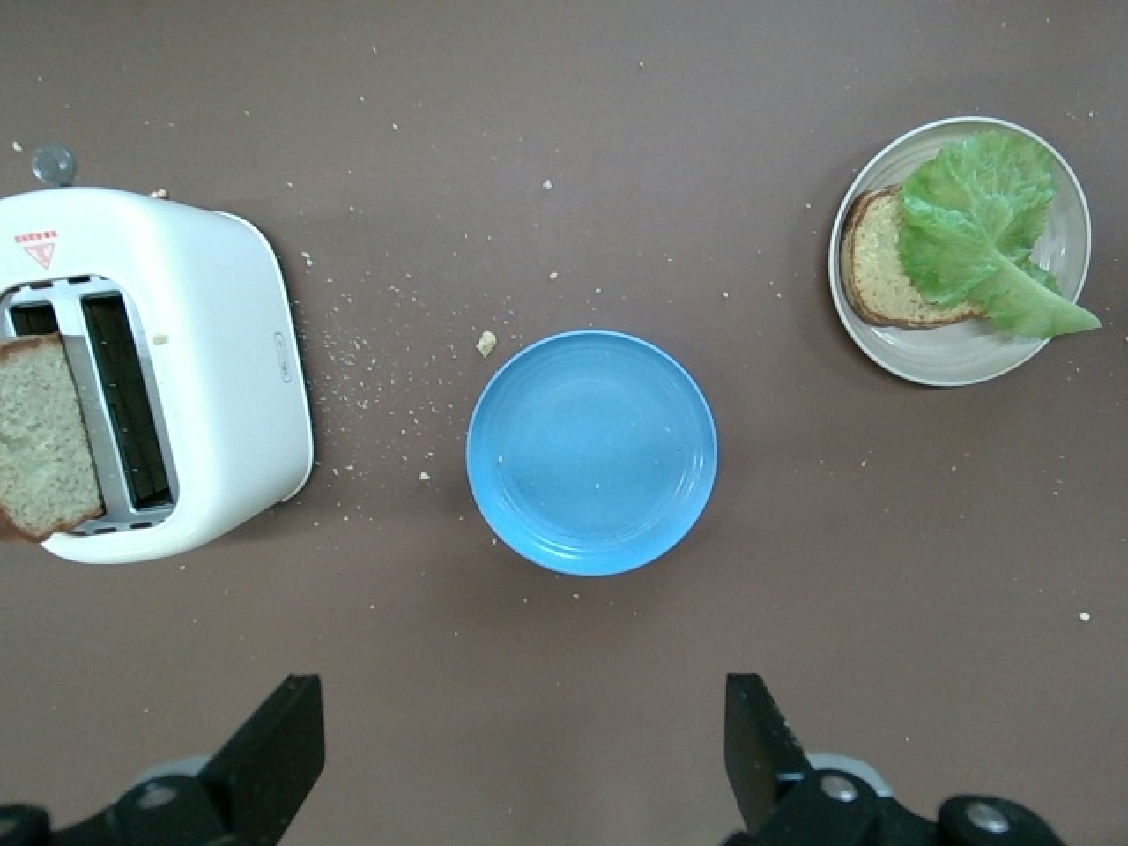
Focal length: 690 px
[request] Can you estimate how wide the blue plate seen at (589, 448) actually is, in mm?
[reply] 199
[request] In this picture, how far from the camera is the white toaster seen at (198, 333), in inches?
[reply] 15.8
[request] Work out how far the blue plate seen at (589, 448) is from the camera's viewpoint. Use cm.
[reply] 55.6
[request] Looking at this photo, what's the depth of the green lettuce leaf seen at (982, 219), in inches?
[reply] 19.0
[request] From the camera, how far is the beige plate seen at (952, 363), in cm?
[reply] 53.6
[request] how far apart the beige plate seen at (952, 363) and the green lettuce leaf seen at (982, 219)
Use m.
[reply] 0.112
